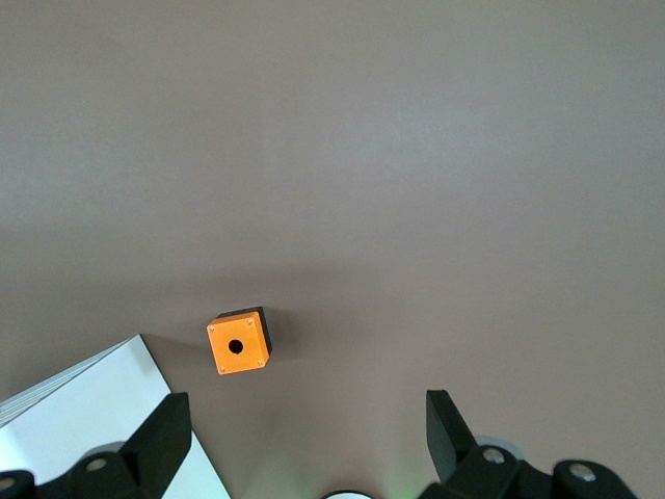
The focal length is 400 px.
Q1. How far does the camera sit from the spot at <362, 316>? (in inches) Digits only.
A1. 25.2

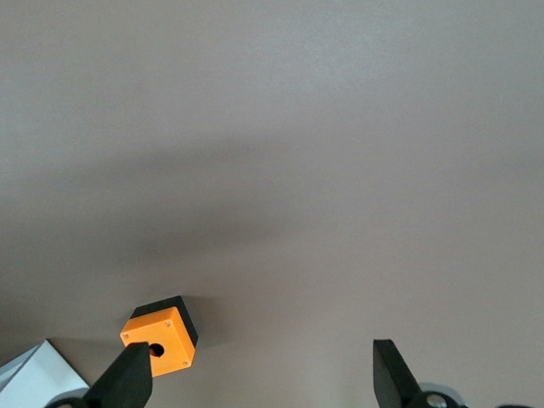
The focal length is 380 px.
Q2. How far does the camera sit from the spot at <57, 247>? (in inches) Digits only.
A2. 20.8

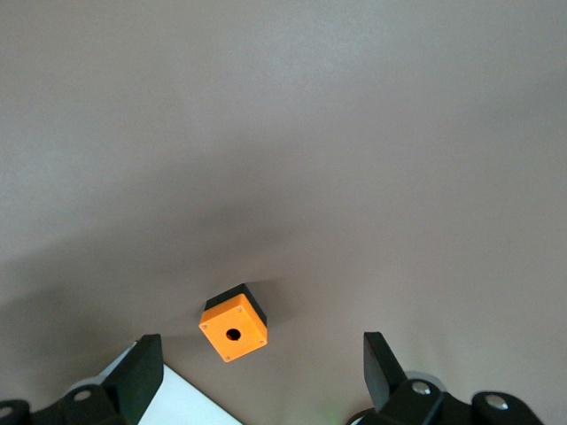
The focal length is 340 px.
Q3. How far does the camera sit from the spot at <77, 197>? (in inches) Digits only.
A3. 19.2

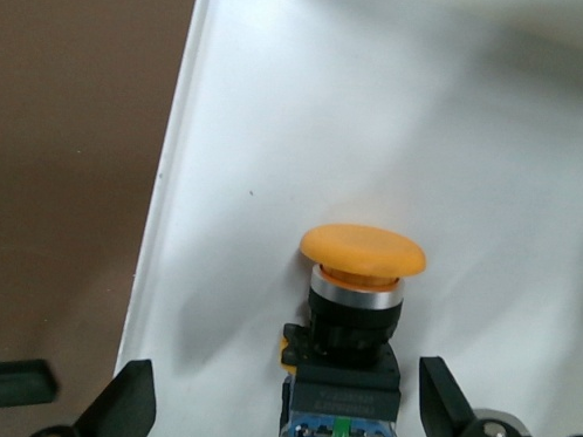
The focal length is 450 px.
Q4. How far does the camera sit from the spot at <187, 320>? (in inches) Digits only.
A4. 6.4

